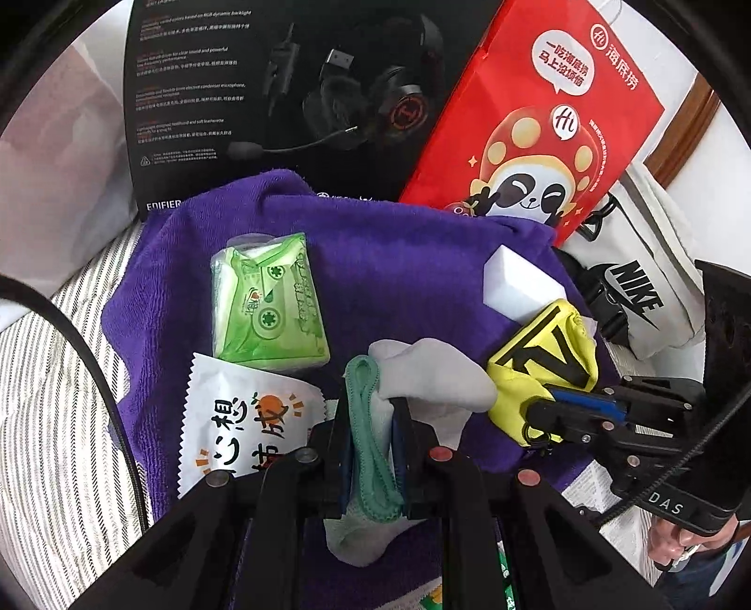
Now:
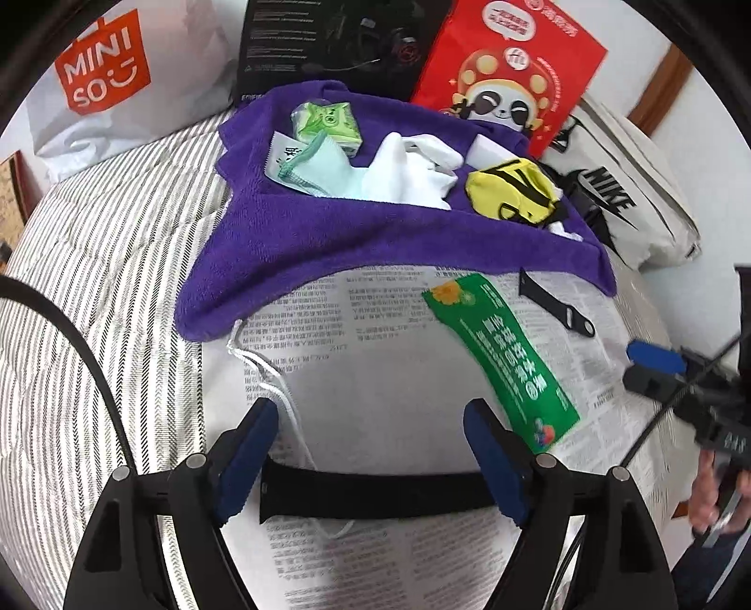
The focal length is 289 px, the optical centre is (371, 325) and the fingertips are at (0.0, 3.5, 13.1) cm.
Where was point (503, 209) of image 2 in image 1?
[530, 429]
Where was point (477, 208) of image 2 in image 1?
[496, 419]
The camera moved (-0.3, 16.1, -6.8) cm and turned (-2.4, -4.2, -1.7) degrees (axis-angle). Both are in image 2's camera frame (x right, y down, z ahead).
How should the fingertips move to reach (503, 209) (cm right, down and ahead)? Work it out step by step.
Same point in image 1: (530, 429)
Lens distortion: too large to triangulate
Depth ≈ 20.9 cm
Right of the camera ≈ 11.1 cm
Down from the camera ≈ -9.7 cm
Offset = (right, down, depth) - fingertips = (11.1, -9.7, 20.9) - (0.0, 3.5, 13.1) = (11.1, -13.2, 7.8) cm
Between the fingers? no
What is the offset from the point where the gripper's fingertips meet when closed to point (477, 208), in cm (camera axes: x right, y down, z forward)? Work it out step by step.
Same point in image 1: (496, 419)
Lens distortion: too large to triangulate
Depth ≈ 22.5 cm
Right of the camera ≈ 9.3 cm
Down from the camera ≈ -10.3 cm
Offset = (right, down, depth) - fingertips = (9.3, -10.3, 22.5) - (0.0, 3.5, 13.1) = (9.3, -13.8, 9.4) cm
Between the fingers? no
